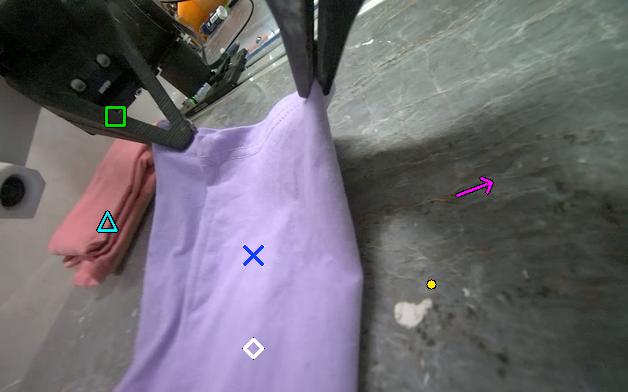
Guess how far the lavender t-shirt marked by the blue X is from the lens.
approximately 11 centimetres
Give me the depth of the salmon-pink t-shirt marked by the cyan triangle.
approximately 29 centimetres
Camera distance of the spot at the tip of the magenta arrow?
approximately 8 centimetres
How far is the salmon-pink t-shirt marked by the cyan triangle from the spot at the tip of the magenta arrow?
approximately 39 centimetres
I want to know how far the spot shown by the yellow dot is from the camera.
approximately 8 centimetres
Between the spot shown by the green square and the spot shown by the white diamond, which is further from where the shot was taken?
the spot shown by the green square
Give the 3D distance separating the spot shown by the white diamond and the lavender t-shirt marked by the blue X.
approximately 4 centimetres
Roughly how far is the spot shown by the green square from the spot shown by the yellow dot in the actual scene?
approximately 19 centimetres
